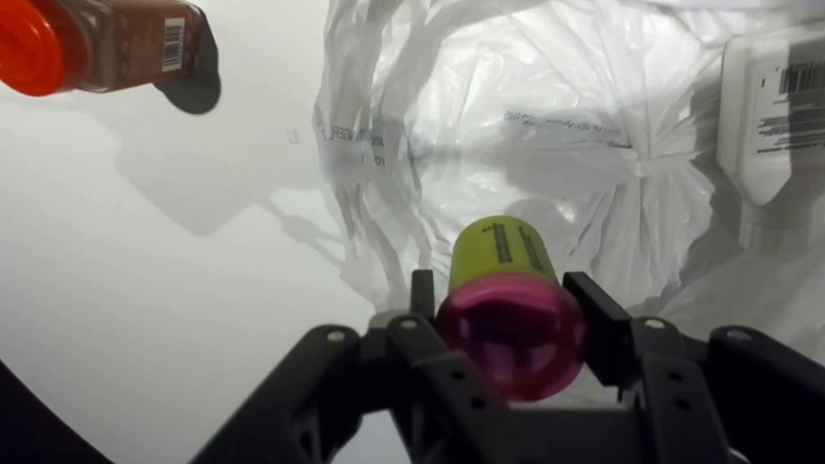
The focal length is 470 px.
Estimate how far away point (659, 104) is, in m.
0.260
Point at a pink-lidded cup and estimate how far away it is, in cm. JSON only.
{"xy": [506, 258], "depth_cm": 15.5}
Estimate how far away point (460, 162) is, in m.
0.294
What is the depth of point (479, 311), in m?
0.142
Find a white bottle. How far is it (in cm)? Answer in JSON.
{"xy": [764, 116], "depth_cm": 22.9}
